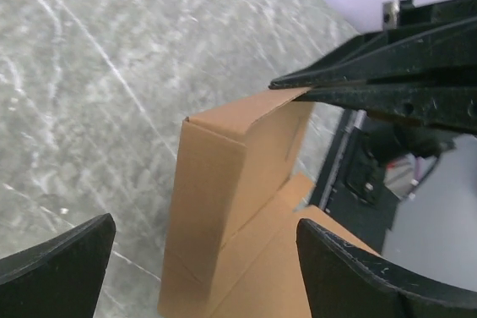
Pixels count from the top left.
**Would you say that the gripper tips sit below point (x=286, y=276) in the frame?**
No

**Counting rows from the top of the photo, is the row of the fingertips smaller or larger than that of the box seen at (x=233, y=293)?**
Smaller

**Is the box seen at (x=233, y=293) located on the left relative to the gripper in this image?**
No

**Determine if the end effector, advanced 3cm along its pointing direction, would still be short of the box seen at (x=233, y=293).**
No

